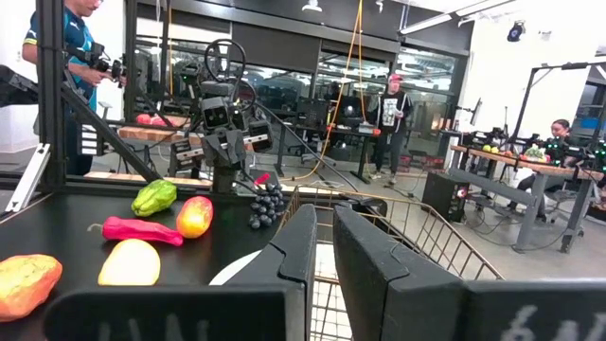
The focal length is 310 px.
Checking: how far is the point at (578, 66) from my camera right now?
~3.20 meters

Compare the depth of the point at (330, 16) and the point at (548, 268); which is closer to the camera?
the point at (548, 268)

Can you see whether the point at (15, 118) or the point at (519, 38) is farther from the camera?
the point at (519, 38)

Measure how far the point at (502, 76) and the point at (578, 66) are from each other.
~1.26 meters

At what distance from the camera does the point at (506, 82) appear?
~4.38 meters

